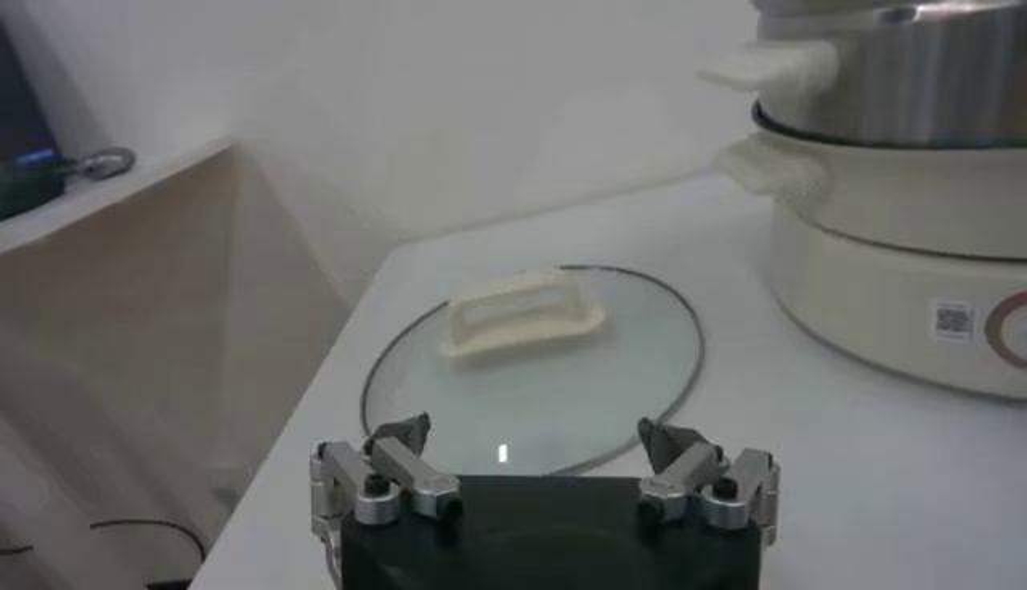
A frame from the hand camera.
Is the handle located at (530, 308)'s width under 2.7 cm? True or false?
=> false
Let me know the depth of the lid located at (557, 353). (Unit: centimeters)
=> 43.4
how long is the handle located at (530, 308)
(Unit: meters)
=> 0.111
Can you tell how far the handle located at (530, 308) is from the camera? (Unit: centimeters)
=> 41.4
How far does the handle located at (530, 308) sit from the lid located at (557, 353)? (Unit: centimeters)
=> 4.8
